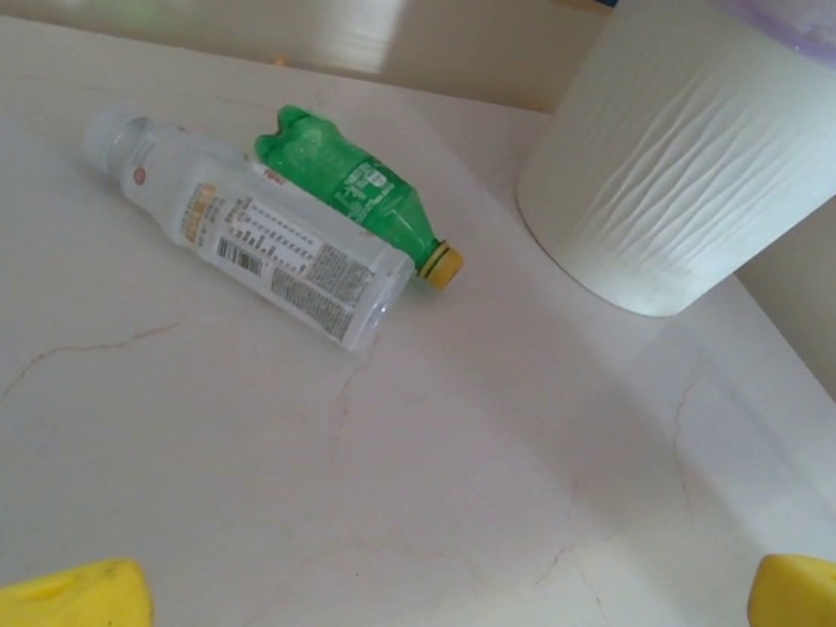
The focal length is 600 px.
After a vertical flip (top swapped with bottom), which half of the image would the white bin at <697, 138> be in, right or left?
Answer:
right
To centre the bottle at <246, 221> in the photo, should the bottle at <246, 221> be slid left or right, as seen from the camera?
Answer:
right
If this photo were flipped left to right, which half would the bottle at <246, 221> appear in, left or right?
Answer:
right
